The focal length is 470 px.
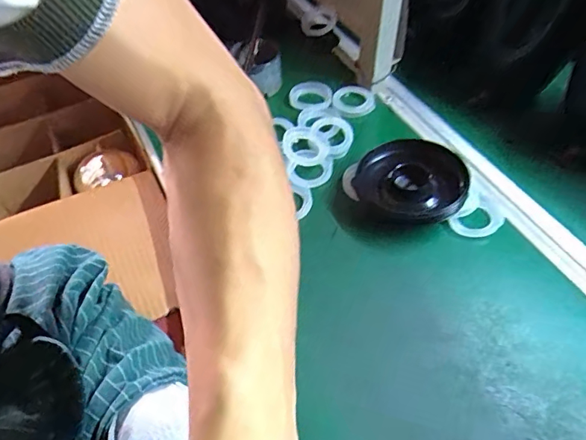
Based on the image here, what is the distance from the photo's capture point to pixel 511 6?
58.7cm

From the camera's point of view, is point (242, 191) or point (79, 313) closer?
point (242, 191)

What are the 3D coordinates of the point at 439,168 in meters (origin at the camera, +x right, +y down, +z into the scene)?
(0.163, -0.057, 0.532)

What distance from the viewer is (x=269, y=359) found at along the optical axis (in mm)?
193

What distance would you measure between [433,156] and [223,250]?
0.399 metres

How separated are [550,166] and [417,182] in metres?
0.244

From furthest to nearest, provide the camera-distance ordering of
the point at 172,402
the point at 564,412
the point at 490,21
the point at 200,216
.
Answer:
1. the point at 490,21
2. the point at 564,412
3. the point at 172,402
4. the point at 200,216

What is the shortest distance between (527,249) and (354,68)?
1.143 ft

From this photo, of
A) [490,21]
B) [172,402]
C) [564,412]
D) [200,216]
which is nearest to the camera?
[200,216]

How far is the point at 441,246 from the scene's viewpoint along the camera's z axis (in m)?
0.523

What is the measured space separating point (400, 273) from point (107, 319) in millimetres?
291

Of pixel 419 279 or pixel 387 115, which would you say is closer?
pixel 419 279

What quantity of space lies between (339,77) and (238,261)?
60.0cm

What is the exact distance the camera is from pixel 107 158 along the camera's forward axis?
71.4 cm

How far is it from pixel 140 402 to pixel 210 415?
7.11 inches

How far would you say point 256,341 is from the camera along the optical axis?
0.193 m

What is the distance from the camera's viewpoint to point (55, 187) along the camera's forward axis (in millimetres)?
689

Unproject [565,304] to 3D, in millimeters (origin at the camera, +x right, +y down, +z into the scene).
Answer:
(271, 84, 483)

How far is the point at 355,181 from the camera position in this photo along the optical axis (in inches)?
22.55

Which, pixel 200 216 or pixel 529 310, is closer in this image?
pixel 200 216

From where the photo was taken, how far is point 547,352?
17.82 inches

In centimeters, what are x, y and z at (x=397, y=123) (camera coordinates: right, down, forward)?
(14.1, -13.1, 64.6)

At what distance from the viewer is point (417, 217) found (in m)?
0.532
